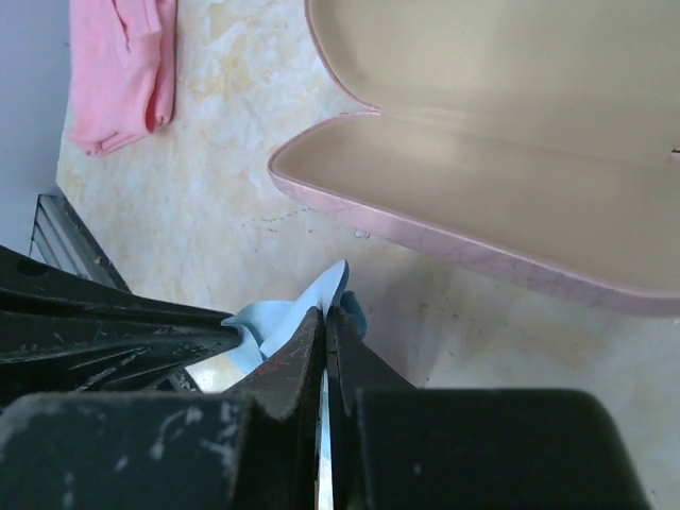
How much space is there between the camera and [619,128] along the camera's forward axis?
0.132m

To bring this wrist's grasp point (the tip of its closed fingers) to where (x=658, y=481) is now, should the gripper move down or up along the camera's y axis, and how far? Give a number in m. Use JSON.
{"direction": "down", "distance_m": 0.047}

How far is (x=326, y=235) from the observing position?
21.8cm

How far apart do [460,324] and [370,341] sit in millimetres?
48

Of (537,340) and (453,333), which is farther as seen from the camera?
(453,333)

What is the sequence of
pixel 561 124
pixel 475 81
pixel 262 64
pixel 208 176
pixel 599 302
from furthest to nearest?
pixel 208 176, pixel 262 64, pixel 475 81, pixel 561 124, pixel 599 302

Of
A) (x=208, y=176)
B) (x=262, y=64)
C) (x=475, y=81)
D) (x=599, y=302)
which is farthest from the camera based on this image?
(x=208, y=176)

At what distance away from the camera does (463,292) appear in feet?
0.548

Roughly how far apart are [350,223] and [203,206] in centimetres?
18.7

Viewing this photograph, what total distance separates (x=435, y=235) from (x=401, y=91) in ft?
0.323

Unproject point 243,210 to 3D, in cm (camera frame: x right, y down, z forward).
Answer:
(-6.2, -3.1, 26.7)

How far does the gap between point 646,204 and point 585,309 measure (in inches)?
1.48

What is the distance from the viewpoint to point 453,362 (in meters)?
0.170

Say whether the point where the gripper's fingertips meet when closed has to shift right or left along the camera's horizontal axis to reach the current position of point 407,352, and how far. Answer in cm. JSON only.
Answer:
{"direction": "right", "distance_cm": 3.4}

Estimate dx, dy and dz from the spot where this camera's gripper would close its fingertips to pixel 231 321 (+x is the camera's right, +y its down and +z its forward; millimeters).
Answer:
(-43, 7, 31)

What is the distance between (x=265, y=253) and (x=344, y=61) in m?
0.116

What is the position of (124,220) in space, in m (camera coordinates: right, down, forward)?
(-0.206, -0.036, 0.395)

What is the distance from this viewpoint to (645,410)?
0.127 meters

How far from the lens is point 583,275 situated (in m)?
0.093

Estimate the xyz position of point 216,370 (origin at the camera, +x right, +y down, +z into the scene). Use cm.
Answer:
(-8.5, 7.7, 28.6)

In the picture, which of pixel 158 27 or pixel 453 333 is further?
pixel 158 27

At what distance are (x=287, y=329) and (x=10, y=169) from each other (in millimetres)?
607

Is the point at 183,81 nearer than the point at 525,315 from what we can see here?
No

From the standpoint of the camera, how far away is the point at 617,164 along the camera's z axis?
13.2 centimetres

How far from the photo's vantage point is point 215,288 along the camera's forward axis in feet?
0.945

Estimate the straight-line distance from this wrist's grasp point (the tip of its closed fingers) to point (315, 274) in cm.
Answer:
7.6

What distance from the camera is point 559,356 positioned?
0.469 feet
